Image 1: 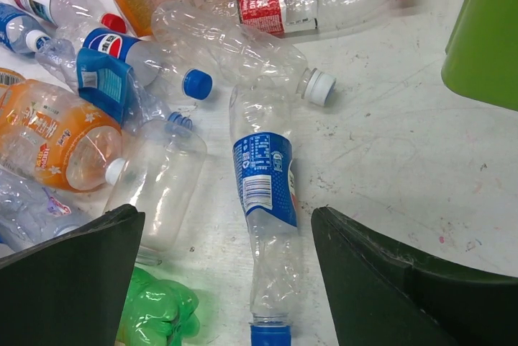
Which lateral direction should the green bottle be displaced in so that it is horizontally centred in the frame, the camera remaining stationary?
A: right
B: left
A: right
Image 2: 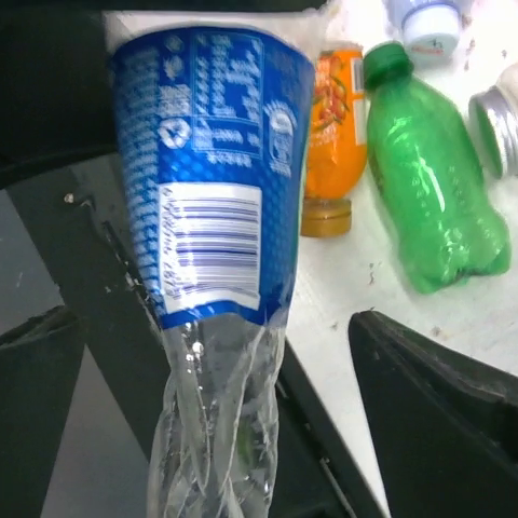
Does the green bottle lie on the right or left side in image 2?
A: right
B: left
A: right
